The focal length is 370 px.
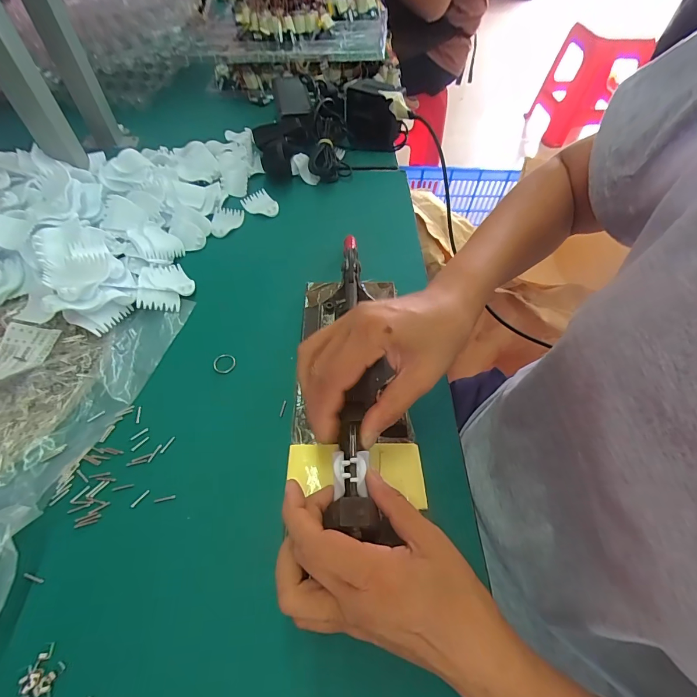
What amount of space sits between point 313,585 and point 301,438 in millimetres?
114

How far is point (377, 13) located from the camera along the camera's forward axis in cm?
78.5

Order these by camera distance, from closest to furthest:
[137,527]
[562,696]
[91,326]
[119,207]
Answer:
[562,696] < [137,527] < [91,326] < [119,207]

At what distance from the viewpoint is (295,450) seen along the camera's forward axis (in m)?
0.302

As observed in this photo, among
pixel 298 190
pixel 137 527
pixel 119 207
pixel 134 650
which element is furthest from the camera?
pixel 298 190

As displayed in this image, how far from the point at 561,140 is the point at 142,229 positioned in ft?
7.707

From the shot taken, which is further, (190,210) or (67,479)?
(190,210)

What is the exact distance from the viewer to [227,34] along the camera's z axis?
27.50 inches

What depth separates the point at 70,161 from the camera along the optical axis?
44.3cm

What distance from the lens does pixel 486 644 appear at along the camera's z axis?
0.674 feet

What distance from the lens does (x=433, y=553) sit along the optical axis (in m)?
0.224

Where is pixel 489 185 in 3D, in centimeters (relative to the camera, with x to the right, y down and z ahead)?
(46.1, -53.4, 121.3)

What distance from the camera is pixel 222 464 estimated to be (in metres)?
0.309

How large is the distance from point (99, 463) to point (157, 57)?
0.702 m

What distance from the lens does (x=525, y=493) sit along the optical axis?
1.031 feet

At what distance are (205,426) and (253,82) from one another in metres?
0.627

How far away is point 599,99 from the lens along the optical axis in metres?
2.040

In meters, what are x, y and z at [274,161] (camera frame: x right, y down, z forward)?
(-0.096, -0.243, 0.481)

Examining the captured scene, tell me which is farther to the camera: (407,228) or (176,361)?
(407,228)

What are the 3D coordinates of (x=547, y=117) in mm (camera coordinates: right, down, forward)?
(1177, -1366, 2189)

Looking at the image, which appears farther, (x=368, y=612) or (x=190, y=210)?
(x=190, y=210)

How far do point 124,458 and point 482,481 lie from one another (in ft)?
1.068

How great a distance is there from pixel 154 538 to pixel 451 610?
216mm
